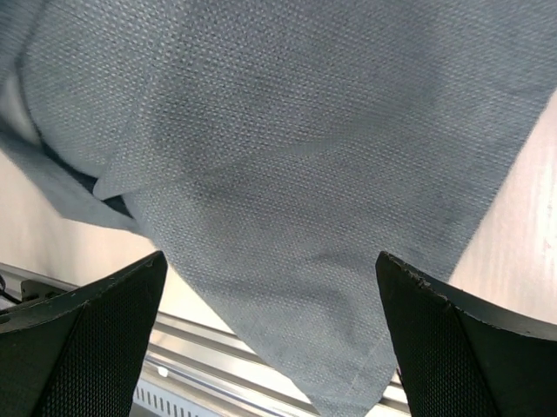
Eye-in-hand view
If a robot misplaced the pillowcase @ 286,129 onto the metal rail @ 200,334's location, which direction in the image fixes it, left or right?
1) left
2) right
2
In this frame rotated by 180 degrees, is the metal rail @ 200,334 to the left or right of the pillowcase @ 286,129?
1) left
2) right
2
